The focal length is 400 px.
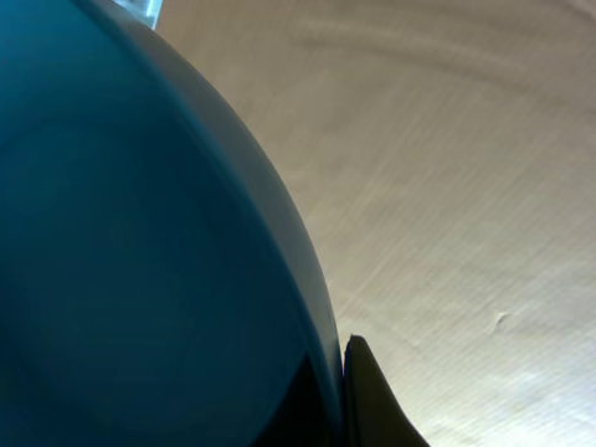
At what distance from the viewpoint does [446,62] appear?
268mm

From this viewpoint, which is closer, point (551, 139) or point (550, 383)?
point (551, 139)

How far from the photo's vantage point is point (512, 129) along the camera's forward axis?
0.270 m

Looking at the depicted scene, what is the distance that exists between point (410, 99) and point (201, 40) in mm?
174

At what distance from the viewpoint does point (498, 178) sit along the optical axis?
0.287m

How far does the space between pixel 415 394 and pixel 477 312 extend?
0.417 feet

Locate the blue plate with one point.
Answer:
(91,250)

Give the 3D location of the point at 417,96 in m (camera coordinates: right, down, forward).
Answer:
(0.087, -0.092, 0.285)

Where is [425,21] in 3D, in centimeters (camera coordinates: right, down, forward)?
(8.5, -13.5, 26.3)

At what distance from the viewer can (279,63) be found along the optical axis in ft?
1.025

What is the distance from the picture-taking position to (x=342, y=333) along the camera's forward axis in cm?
40.9

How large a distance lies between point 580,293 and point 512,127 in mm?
145

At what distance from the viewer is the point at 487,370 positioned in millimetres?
366

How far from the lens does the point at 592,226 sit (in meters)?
0.276

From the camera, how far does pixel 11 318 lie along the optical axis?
14.3cm

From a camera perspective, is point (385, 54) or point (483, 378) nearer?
point (385, 54)

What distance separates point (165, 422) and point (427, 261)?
0.845 feet
